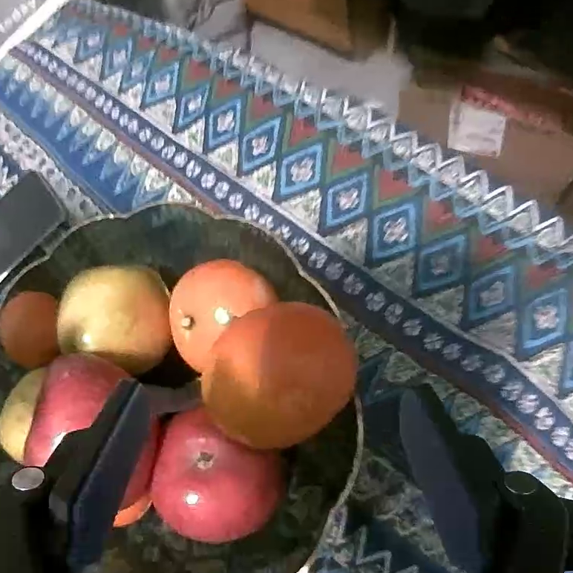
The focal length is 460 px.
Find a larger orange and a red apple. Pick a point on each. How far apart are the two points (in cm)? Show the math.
Larger orange: at (281, 372), depth ≈ 16.5 cm
Red apple: at (215, 489), depth ≈ 18.5 cm
Gap across the image ≈ 6.5 cm
Depth gap = 18.5 - 16.5 = 2.0 cm
Distance = sqrt(gap across the image^2 + depth gap^2) = sqrt(6.5^2 + 2.0^2) = 6.8 cm
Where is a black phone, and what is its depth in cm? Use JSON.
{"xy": [30, 211], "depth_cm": 33.5}
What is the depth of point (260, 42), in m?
0.825
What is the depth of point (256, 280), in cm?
23.1
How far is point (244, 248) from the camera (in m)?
0.244
